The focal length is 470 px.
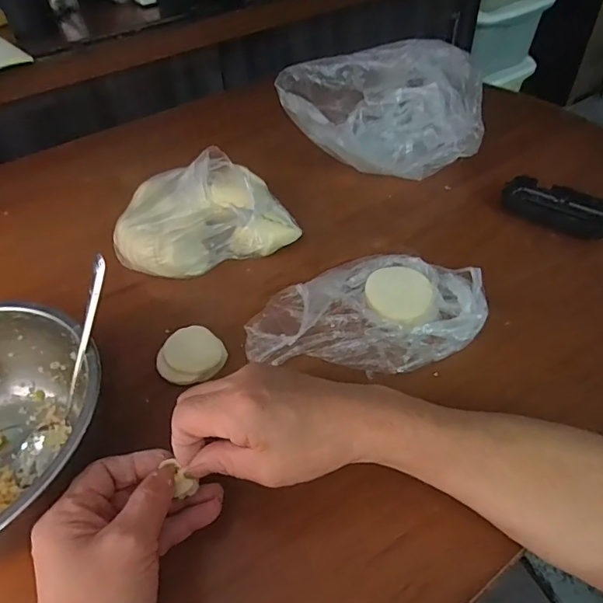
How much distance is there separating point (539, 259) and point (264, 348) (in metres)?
0.300

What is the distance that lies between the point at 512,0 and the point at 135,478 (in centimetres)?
152.0

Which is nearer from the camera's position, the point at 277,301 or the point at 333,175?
the point at 277,301

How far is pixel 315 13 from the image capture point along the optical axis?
0.923 meters

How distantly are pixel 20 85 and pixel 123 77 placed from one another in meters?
0.172

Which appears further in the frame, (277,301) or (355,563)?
(277,301)

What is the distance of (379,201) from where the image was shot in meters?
0.569

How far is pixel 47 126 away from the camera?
77.9 cm

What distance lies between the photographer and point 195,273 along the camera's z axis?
1.592 ft

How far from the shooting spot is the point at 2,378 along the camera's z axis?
1.273 feet

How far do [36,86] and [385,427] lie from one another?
2.329 ft

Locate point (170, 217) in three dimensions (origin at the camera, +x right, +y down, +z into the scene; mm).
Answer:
(-129, -82, 464)

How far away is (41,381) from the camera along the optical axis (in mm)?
392

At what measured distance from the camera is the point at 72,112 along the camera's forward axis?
0.791m

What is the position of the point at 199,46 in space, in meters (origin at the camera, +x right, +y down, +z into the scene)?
(-0.178, -0.446, 0.822)

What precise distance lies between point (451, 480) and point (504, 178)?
43.4 centimetres

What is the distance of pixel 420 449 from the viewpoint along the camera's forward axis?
27.6 centimetres

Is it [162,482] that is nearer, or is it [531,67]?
[162,482]

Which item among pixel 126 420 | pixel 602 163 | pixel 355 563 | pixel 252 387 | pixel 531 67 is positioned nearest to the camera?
pixel 252 387

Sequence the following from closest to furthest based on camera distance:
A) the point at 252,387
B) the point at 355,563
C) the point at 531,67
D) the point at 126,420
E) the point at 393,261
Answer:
the point at 252,387 → the point at 355,563 → the point at 126,420 → the point at 393,261 → the point at 531,67

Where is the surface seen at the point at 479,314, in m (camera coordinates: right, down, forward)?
(0.152, 0.011, 0.402)

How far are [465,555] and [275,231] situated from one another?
0.326 m

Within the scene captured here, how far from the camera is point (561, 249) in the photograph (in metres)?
0.486
